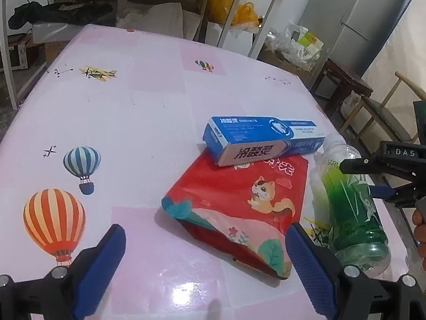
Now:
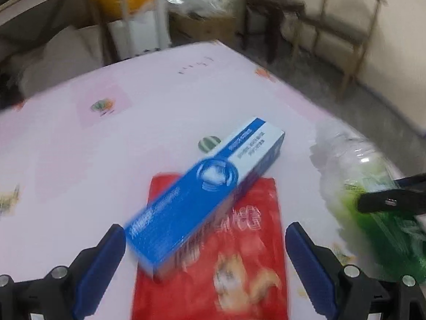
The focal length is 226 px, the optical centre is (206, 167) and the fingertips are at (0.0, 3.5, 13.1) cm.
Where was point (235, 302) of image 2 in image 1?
[261, 206]
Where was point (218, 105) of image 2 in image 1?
[285, 108]
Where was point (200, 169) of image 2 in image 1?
[271, 121]
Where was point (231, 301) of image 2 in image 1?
[259, 204]
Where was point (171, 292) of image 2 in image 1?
[219, 176]
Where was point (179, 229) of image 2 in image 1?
[251, 136]
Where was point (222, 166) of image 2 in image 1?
[284, 127]
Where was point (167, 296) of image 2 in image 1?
[216, 177]
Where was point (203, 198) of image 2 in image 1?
[270, 132]
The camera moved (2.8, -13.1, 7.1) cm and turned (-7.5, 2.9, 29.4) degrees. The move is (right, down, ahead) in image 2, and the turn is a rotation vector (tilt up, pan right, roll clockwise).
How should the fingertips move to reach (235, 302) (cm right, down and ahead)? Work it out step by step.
In image 1: (261, 206)
Lens distortion: too large to triangulate
Estimated depth ≈ 16.1 cm
Right of the camera ≈ 2.3 cm
Down from the camera ≈ 11.1 cm
Offset = (right, down, depth) - fingertips = (2.3, 11.1, 16.1) - (0.0, 3.5, 13.1) = (2.3, 7.6, 3.0) cm
Between the fingers? no
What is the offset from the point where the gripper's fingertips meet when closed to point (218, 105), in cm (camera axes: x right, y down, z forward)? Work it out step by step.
In image 1: (285, 108)
Lens distortion: too large to triangulate
Estimated depth ≈ 32.5 cm
Right of the camera ≈ 1.8 cm
Down from the camera ≈ -9.1 cm
Offset = (right, down, depth) - fingertips = (1.8, -9.1, 32.5) - (0.0, 3.5, 13.1) = (1.8, -12.6, 19.4) cm
Between the fingers? no
